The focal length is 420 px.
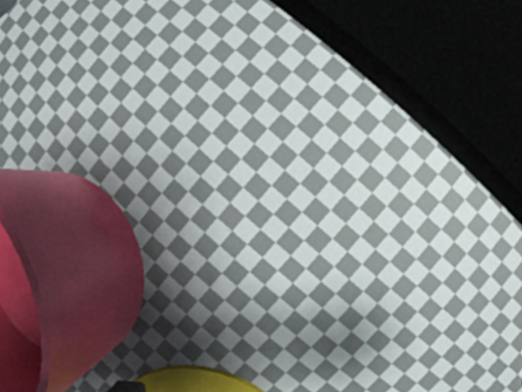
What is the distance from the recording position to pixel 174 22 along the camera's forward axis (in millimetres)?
175

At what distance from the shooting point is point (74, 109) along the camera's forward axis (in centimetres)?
18.0

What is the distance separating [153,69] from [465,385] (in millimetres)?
205

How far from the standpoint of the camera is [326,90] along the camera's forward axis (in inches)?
6.68

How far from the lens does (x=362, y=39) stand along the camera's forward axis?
3.231ft

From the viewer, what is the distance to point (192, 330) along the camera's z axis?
178 millimetres

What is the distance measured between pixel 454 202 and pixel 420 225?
18 mm

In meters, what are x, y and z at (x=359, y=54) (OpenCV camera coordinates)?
(0.252, -0.368, 1.017)

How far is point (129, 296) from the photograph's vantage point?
0.162 meters

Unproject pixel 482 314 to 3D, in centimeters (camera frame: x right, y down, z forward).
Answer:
(10.0, 5.5, 16.6)

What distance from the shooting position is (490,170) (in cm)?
99.3

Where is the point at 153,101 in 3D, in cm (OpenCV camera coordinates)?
(-4.7, -4.1, 17.7)

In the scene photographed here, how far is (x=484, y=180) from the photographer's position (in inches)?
39.17

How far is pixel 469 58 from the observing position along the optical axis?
2.210ft
